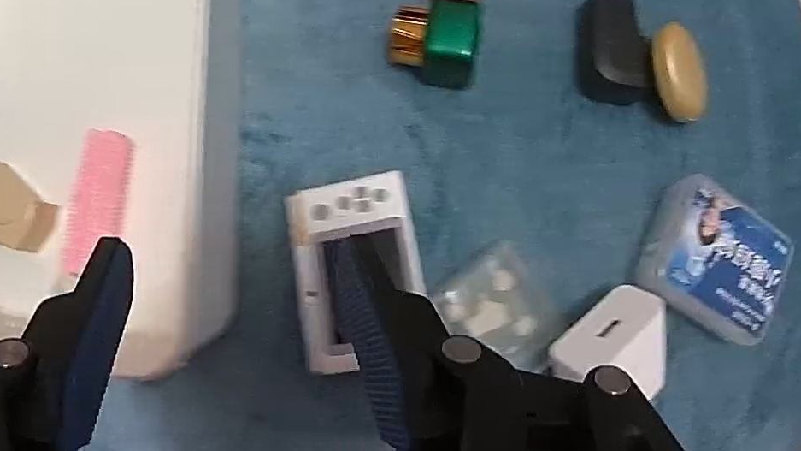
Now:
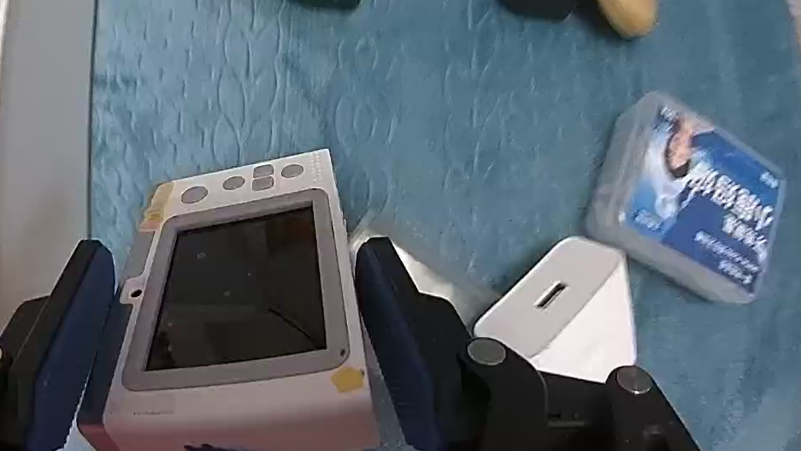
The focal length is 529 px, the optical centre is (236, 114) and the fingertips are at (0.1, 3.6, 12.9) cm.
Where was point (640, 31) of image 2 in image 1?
[691, 118]
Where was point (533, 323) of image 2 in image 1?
[593, 348]
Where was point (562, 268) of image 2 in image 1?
[618, 308]
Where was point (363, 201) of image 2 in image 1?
[468, 248]
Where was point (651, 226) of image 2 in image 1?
[683, 281]
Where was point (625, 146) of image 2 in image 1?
[669, 215]
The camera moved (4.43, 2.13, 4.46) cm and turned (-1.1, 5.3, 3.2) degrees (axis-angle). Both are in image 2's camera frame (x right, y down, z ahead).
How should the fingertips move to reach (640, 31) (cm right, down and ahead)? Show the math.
Match in image 1: (691, 118)
Lens distortion: too large to triangulate
Estimated depth ~ 18.1 cm
Right of the camera ~ 17.9 cm
Down from the camera ~ -3.7 cm
From the fingertips = (right, down, depth) - fingertips = (17.9, -3.7, 18.1) - (0.1, 3.6, 12.9) = (17.8, -7.3, 5.2) cm
Is that point where the fingertips would close? no
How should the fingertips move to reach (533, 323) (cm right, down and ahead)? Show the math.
Match in image 1: (593, 348)
Lens distortion: too large to triangulate
Estimated depth ~ 13.7 cm
Right of the camera ~ 9.3 cm
Down from the camera ~ 6.5 cm
From the fingertips = (right, down, depth) - fingertips = (9.3, 6.5, 13.7) - (0.1, 3.6, 12.9) = (9.2, 2.9, 0.8) cm
Is that point where the fingertips would close? no
